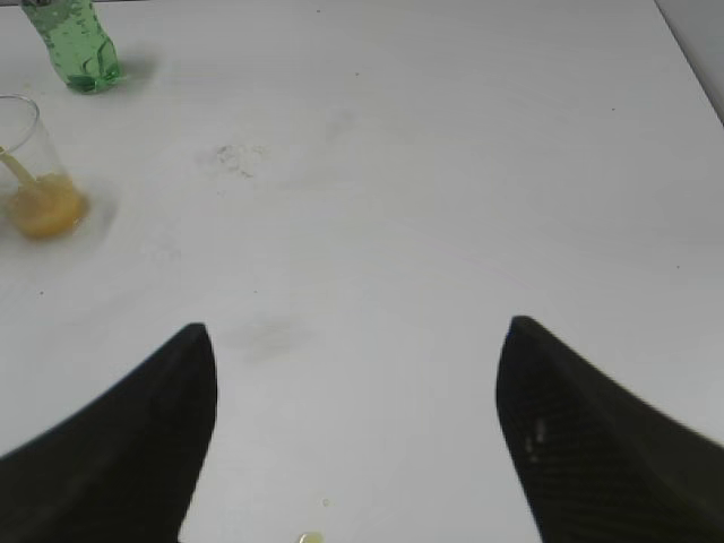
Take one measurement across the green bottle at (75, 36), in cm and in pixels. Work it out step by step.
Physical size ≈ 5.3 cm
Opposite edges: (49, 51), (100, 24)
Size in the image = sqrt((100 - 49)^2 + (51 - 24)^2) = 58 px
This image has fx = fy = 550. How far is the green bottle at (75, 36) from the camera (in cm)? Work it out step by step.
Distance = focal length * physical size / size in the image = 550 * 5.3 / 58 = 50.3 cm
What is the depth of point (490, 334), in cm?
36.9
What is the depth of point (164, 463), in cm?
9.1
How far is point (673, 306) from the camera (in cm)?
37.8
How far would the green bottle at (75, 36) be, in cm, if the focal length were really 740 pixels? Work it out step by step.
Distance = focal length * physical size / size in the image = 740 * 5.3 / 58 = 67.6 cm
